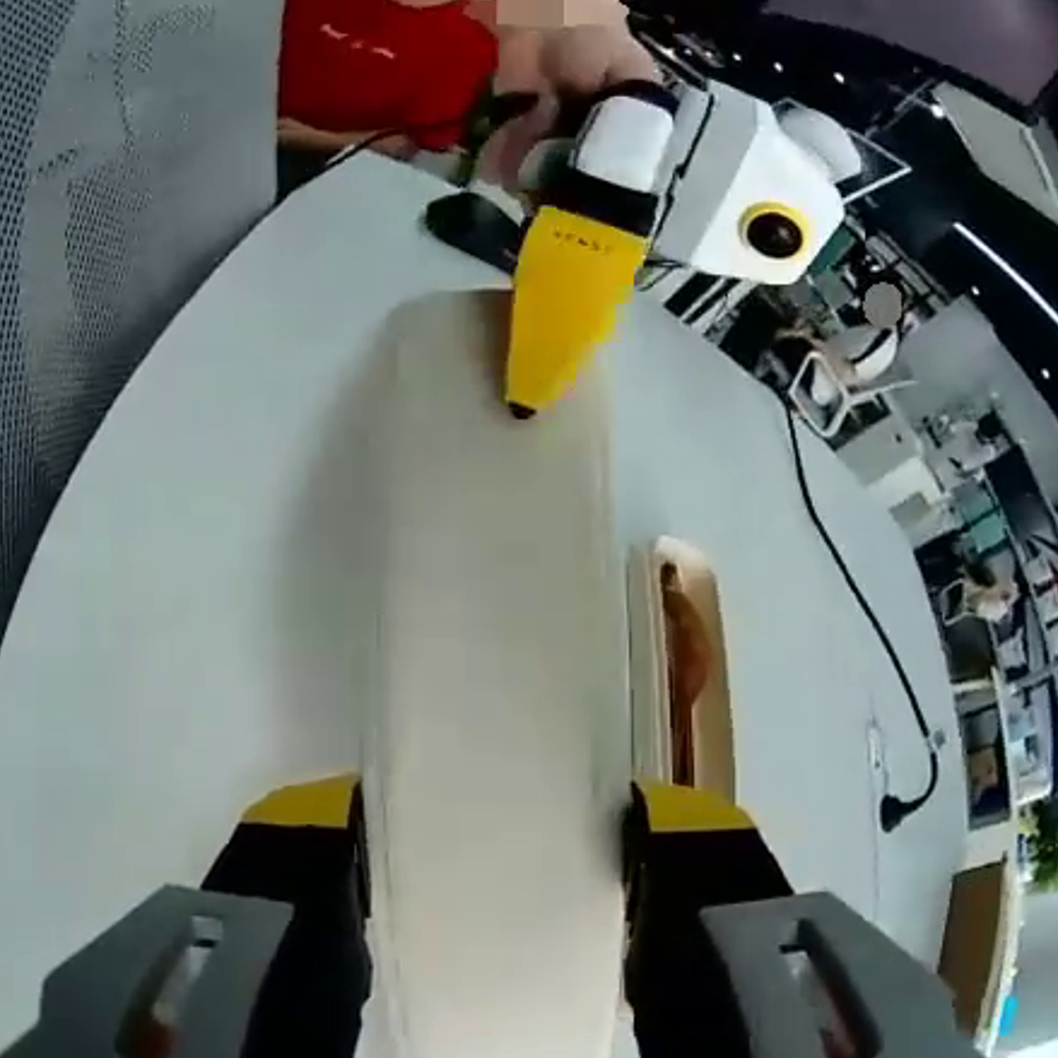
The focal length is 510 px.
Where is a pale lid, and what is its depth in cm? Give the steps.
Pixel: (497, 719)
Opposite edges: (369, 713), (625, 713)
Span in pixels = 625 − 369 = 256 px
Actual span ≈ 5.1 cm
Depth = focal length × actual span / span in pixels = 510 × 5.1 / 256 = 10.2 cm
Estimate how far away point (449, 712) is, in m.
0.095
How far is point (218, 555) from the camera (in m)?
0.161
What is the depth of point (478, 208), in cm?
32.7
